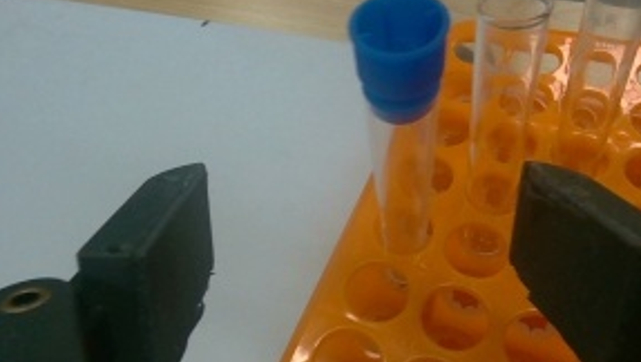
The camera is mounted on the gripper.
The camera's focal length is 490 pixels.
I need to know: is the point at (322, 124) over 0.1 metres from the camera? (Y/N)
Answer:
Y
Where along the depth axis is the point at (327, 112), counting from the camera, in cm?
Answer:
25.7 centimetres
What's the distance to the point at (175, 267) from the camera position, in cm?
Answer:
7.9 centimetres
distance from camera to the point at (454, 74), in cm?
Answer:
19.2 centimetres
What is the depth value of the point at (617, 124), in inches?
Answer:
6.5 inches
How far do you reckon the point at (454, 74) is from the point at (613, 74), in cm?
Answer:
6.6 centimetres
